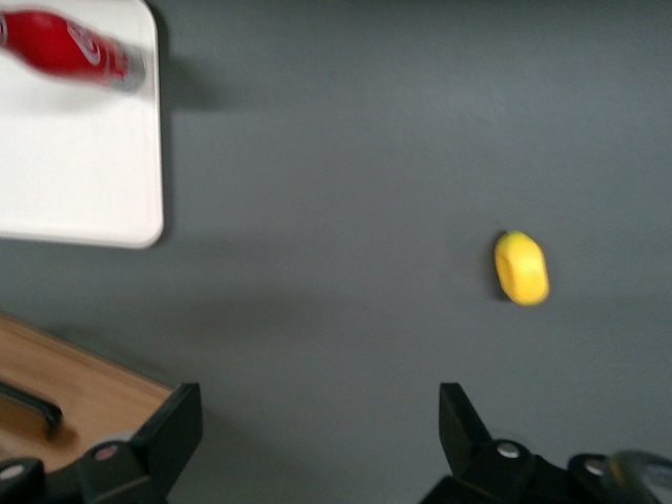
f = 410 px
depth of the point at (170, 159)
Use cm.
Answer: Approximately 45.2 centimeters.
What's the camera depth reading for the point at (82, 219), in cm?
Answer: Approximately 46.8 centimeters.
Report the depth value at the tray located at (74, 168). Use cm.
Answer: Approximately 45.1 centimeters.
